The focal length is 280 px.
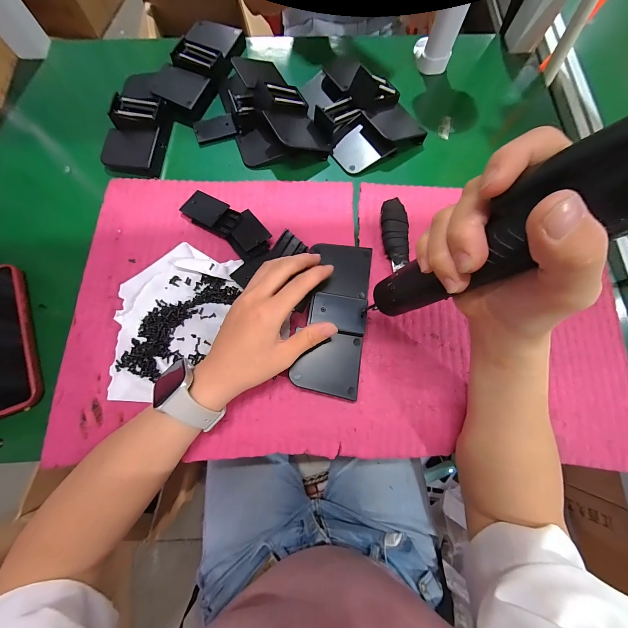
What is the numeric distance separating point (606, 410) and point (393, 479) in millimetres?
301

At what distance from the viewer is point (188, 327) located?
0.310 m

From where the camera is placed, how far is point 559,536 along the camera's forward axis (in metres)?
0.227

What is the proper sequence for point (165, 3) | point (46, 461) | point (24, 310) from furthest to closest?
point (165, 3)
point (24, 310)
point (46, 461)

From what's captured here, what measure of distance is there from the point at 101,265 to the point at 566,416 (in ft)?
1.756

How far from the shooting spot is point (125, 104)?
36.6cm

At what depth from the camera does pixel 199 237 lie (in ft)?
1.116

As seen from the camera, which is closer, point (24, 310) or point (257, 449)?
point (257, 449)

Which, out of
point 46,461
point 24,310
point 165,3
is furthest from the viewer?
point 165,3

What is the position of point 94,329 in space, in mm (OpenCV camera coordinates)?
(-242, 17, 310)

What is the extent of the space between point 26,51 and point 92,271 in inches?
14.41

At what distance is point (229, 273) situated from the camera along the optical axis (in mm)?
315

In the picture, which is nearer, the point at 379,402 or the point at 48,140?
the point at 379,402

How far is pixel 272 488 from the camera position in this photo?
1.563 feet

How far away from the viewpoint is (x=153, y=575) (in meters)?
0.909

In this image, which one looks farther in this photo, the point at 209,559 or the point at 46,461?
the point at 209,559

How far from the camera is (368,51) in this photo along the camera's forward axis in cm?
45.7

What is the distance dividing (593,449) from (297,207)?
0.418m

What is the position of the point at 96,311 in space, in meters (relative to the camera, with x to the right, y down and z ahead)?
(-0.242, -0.002, 0.314)

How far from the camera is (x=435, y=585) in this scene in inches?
14.28

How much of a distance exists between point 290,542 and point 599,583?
32.8cm

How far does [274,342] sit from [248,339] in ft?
0.079

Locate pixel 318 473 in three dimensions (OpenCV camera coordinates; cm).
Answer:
(0.9, 32.7, 57.8)
